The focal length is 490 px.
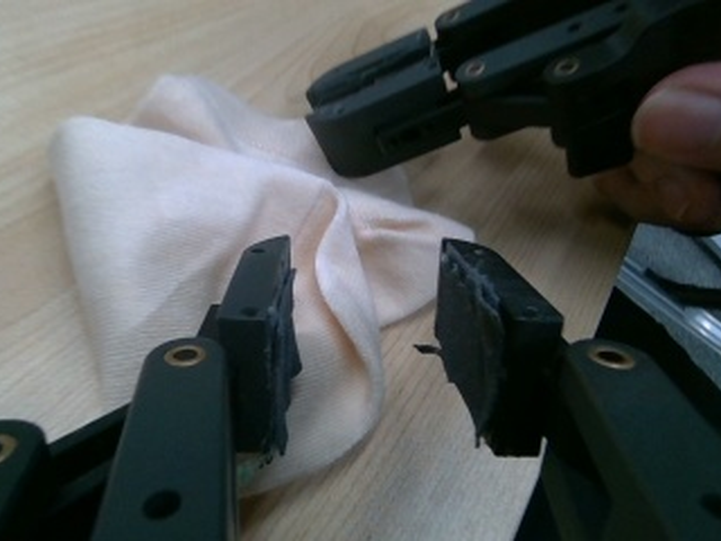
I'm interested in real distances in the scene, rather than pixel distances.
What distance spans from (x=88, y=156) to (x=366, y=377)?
0.229ft

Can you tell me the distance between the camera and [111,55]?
150 millimetres

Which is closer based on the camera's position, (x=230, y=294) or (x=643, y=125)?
(x=230, y=294)

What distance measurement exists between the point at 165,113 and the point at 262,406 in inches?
3.38

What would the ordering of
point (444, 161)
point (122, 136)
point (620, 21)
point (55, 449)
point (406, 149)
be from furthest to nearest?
point (444, 161), point (406, 149), point (620, 21), point (122, 136), point (55, 449)

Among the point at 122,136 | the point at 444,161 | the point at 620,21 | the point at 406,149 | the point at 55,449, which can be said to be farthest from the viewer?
the point at 444,161

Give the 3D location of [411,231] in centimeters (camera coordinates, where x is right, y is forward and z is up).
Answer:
(1.2, 12.6, 1.0)

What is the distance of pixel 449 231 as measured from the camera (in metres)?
0.13

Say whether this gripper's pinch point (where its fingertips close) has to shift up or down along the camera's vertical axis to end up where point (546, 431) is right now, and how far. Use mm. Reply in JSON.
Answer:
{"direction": "down", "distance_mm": 17}

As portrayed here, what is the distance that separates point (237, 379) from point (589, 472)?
0.162ft

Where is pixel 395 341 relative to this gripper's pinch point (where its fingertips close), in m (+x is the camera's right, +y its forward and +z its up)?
(0.010, 0.019, -0.012)

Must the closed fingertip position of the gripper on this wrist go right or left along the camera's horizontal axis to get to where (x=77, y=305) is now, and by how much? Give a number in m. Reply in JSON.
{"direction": "left", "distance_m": 0.064}

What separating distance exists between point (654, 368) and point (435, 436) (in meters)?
0.06

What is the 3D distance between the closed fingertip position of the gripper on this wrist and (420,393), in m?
0.03

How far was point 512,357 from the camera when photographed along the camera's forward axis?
0.07 meters

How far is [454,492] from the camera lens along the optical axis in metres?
0.12

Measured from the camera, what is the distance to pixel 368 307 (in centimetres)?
10.8

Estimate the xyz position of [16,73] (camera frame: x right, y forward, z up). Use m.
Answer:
(-0.100, 0.133, 0.057)

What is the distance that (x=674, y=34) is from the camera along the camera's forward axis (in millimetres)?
111

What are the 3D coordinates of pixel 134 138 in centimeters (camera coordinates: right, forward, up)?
(-4.6, 9.6, 2.7)

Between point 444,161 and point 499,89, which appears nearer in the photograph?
point 499,89

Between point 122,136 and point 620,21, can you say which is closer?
point 122,136

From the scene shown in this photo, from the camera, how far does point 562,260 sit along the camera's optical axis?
0.578 ft

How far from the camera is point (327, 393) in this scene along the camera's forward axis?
0.315ft

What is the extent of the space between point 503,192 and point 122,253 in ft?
0.46

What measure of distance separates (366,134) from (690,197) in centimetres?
9.6

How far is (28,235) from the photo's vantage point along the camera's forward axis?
0.11 meters
